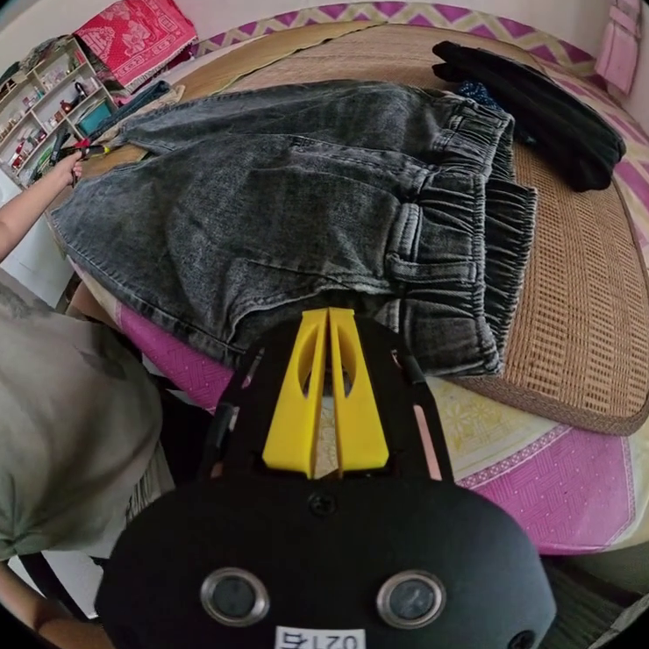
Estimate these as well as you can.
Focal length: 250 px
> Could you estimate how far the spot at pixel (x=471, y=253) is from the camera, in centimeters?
21.7
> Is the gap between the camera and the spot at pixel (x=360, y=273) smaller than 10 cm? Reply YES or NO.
NO.
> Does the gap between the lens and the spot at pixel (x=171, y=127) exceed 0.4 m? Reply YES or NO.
YES.
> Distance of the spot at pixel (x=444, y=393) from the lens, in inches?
9.8
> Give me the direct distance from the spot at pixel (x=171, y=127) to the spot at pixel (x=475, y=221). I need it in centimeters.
95.4
